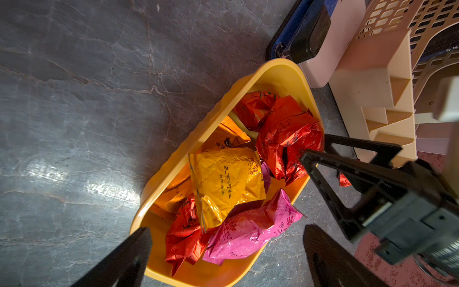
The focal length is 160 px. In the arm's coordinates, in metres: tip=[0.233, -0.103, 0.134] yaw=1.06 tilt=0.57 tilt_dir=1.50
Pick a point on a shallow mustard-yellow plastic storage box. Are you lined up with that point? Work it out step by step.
Shallow mustard-yellow plastic storage box: pixel (279, 78)
Going straight down, the gripper lands at: (205, 202)
Offset right in the picture ≈ 0.116 m
Offset up in the picture ≈ 0.096 m
Picture right, in the arm's axes = (cos(yaw), sin(yaw)) = (cos(1.06), sin(1.06)) = (0.489, 0.872)
Picture up, in the arm's axes = (-sin(yaw), cos(yaw)) = (-0.872, 0.489)
Move = offset right · picture right + offset up · picture up = 0.116 · (0.489, 0.872) + 0.096 · (-0.872, 0.489) = (-0.027, 0.148) m
Target = tip + move = (0.233, -0.103) + (-0.027, 0.148) = (0.206, 0.045) m
Length of the move = √((-0.027)² + 0.148²) = 0.150 m
Lined up (within 0.02 m)? 0.150 ≥ 0.02, so no
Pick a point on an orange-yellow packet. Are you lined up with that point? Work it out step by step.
Orange-yellow packet: pixel (227, 175)
Going straight down, the gripper lands at: (205, 202)
Offset right in the picture ≈ 0.025 m
Offset up in the picture ≈ 0.011 m
Picture right, in the arm's axes = (cos(yaw), sin(yaw)) = (cos(1.06), sin(1.06)) = (0.489, 0.872)
Picture up, in the arm's axes = (-sin(yaw), cos(yaw)) = (-0.872, 0.489)
Move = offset right · picture right + offset up · picture up = 0.025 · (0.489, 0.872) + 0.011 · (-0.872, 0.489) = (0.003, 0.027) m
Target = tip + move = (0.233, -0.103) + (0.003, 0.027) = (0.236, -0.076) m
Length of the move = √(0.003² + 0.027²) = 0.027 m
Lined up (within 0.02 m)? 0.027 ≥ 0.02, so no
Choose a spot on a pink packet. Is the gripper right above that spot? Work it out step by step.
Pink packet: pixel (244, 232)
Going straight down, the gripper lands at: (205, 202)
Offset right in the picture ≈ 0.047 m
Offset up in the picture ≈ -0.056 m
Picture right, in the arm's axes = (cos(yaw), sin(yaw)) = (cos(1.06), sin(1.06)) = (0.489, 0.872)
Picture up, in the arm's axes = (-sin(yaw), cos(yaw)) = (-0.872, 0.489)
Move = offset right · picture right + offset up · picture up = 0.047 · (0.489, 0.872) + (-0.056) · (-0.872, 0.489) = (0.072, 0.014) m
Target = tip + move = (0.233, -0.103) + (0.072, 0.014) = (0.305, -0.089) m
Length of the move = √(0.072² + 0.014²) = 0.073 m
Lined up (within 0.02 m)? 0.073 ≥ 0.02, so no
